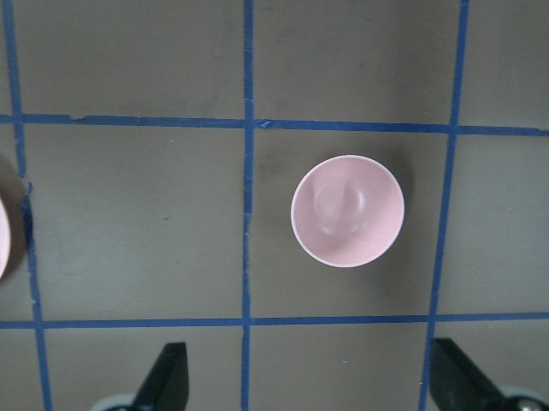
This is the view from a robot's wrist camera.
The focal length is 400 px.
0.58 metres — is the small deep pink bowl at pixel (347, 211) closer than that to the camera?

Yep

What's the depth of the point at (111, 143) in this frame? Tell me briefly.

About 0.43 metres from the camera.

I'm checking: the point at (269, 32) further than 0.8 metres from the camera?

Nope

Can you tell how far the point at (184, 117) is from the camera? Tell me briefly.

I'd estimate 0.43 metres.

What's the depth to the point at (264, 86)? Tell me briefly.

The camera is 0.43 metres from the point at (264, 86).

From this vantage point, how far off is the point at (429, 193)? Tell me briefly.

About 0.47 metres from the camera.

i need the depth for the point at (394, 235)
Tell me briefly.

It's about 0.43 metres away.

How far away does the point at (234, 226) sit from the point where this was shot? Tell me briefly.

It's about 0.46 metres away.

